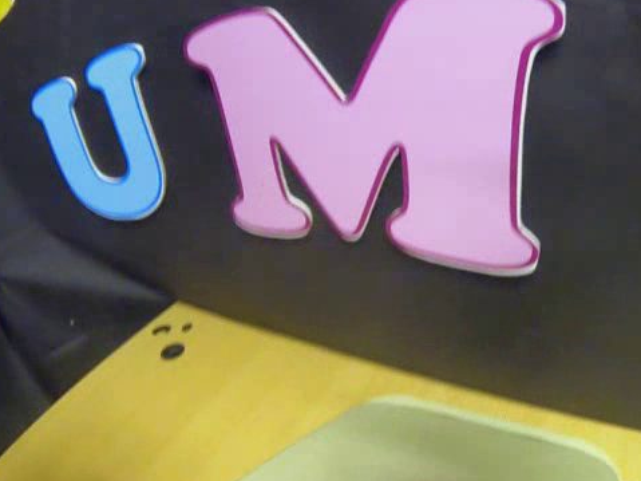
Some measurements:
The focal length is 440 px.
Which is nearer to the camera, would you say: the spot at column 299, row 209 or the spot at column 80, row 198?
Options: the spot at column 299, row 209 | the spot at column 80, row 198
the spot at column 299, row 209
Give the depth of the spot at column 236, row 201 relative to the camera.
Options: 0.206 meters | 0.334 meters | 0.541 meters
0.541 meters
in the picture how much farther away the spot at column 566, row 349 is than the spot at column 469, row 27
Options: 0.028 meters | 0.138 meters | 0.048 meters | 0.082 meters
0.138 meters
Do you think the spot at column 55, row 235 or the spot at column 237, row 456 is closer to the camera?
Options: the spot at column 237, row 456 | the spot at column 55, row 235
the spot at column 237, row 456
